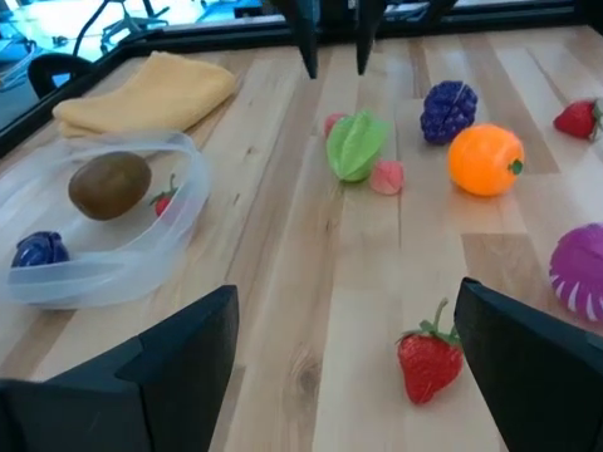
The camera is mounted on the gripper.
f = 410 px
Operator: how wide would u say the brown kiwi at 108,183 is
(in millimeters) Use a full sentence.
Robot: Measured across, the brown kiwi at 108,183 comes to 65 mm.
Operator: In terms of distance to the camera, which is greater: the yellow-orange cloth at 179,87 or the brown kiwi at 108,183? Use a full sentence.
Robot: Of the yellow-orange cloth at 179,87 and the brown kiwi at 108,183, the more distant from the viewpoint is the yellow-orange cloth.
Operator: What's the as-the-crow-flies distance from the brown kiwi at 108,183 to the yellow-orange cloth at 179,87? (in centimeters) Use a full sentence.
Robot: The 3D distance between the brown kiwi at 108,183 and the yellow-orange cloth at 179,87 comes to 22.2 cm.
